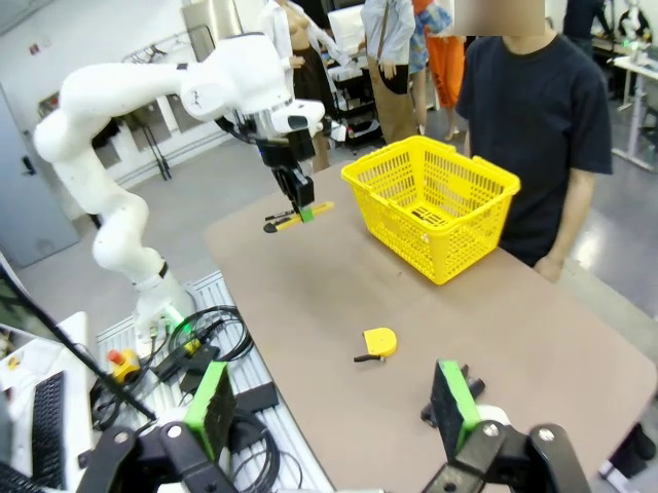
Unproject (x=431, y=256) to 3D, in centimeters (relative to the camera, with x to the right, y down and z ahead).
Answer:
(22.2, -0.4, 75.3)

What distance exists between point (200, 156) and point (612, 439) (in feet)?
15.687

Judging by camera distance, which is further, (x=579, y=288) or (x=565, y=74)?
(x=579, y=288)

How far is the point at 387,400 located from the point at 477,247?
393mm

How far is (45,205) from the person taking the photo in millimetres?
3135

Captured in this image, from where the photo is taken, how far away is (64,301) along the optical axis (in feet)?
8.865

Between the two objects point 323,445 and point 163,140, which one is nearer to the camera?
point 323,445

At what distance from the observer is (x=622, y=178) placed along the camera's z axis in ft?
6.723

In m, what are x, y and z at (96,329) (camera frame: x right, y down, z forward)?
(-1.615, 0.505, 2.300)

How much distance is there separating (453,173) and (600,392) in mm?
634

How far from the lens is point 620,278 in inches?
61.57

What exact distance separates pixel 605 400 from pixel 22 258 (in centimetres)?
477.5

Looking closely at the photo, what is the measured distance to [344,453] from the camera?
631 mm

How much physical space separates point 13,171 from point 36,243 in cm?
87.3

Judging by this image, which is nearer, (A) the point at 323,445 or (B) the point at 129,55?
(A) the point at 323,445

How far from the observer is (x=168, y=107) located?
4.017 meters

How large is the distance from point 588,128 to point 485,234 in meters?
0.359

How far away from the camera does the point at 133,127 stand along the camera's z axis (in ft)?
12.944

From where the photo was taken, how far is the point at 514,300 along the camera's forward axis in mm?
739

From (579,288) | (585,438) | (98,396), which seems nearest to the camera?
(585,438)

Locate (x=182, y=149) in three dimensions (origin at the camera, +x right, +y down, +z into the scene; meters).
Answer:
(-1.769, -1.367, 4.357)

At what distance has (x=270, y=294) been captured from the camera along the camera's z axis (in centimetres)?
101.5

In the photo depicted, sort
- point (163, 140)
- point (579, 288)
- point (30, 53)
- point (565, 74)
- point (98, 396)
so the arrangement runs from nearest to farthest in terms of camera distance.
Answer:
point (565, 74) → point (98, 396) → point (579, 288) → point (30, 53) → point (163, 140)
